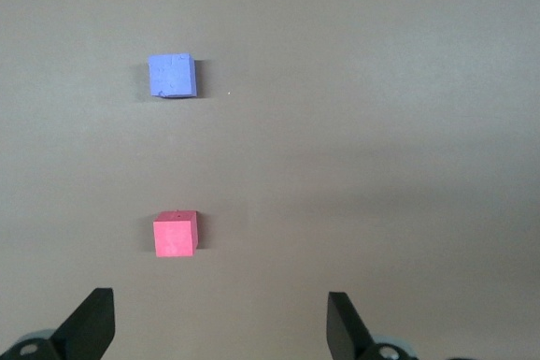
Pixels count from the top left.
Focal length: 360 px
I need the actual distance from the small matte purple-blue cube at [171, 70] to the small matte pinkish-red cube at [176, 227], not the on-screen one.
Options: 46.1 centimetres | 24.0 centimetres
24.0 centimetres
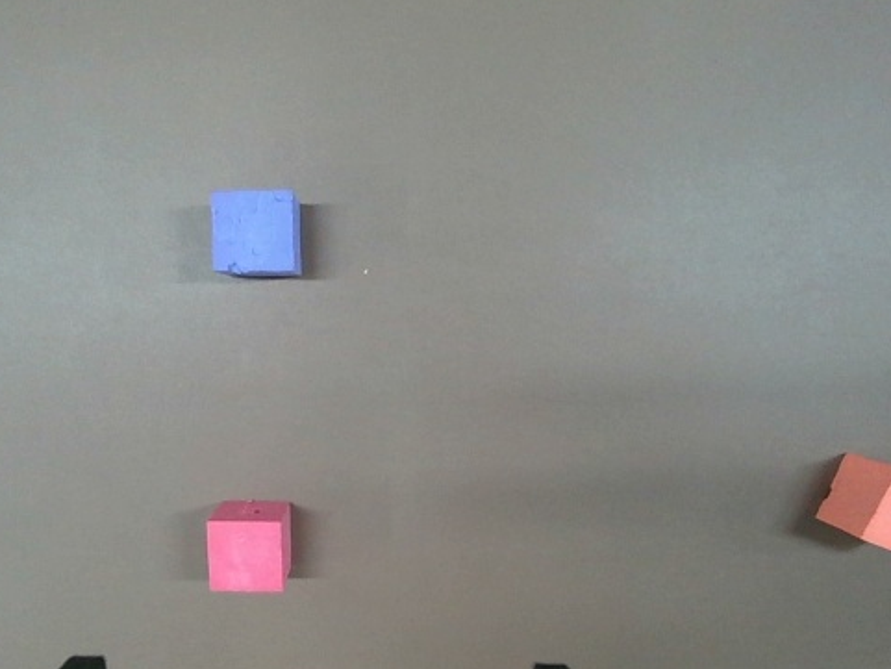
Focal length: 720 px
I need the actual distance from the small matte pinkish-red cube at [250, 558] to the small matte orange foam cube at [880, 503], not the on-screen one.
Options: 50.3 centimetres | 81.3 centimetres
50.3 centimetres
